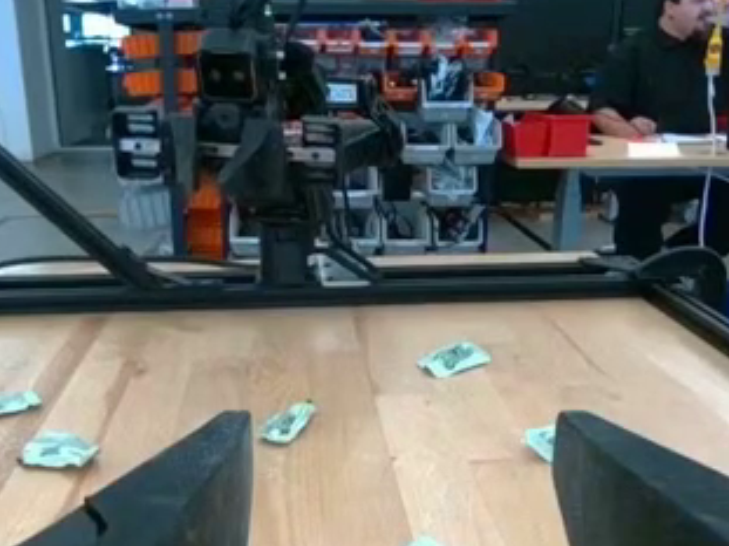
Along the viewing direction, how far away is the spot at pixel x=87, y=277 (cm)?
Estimated at 76.8 centimeters.
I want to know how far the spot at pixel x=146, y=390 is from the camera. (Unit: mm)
I'd say 565 millimeters.
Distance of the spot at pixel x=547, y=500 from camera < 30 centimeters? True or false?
False.
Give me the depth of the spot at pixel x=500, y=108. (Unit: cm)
Roughly 234.8 centimeters from the viewpoint.
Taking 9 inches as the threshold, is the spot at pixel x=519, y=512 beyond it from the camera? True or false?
True.
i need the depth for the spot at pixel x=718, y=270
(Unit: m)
About 0.787 meters.
